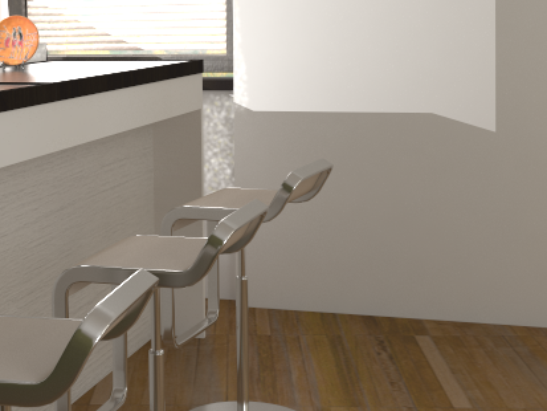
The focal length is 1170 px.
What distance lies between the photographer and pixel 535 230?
4.99m

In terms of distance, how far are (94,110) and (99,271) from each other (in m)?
0.96

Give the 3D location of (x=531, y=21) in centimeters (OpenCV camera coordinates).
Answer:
(103, -74, 486)

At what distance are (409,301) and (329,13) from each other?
128 cm

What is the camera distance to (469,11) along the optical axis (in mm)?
4903

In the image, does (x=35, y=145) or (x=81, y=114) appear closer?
(x=35, y=145)

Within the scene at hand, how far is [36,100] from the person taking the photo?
3123 mm

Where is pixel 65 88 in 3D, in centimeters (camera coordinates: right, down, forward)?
(-59, -34, 332)

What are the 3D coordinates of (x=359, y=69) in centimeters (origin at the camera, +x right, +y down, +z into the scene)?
(36, -58, 504)

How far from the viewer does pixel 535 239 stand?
5.00 m

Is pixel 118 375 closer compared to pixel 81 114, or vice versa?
pixel 118 375

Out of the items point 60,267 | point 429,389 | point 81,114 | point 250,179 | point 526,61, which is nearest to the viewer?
point 81,114

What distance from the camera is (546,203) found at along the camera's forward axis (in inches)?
195

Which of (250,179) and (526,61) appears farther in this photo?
(250,179)

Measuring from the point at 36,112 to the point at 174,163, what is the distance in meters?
1.61

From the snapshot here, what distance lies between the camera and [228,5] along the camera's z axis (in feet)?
17.7

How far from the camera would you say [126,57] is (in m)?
5.55

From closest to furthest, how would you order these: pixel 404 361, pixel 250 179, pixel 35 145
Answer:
pixel 35 145 → pixel 404 361 → pixel 250 179

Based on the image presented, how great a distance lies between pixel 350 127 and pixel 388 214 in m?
0.40

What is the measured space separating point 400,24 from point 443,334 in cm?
129

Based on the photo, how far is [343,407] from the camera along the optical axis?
402 cm

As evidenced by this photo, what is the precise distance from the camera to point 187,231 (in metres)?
4.76

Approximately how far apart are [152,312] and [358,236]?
7.72ft
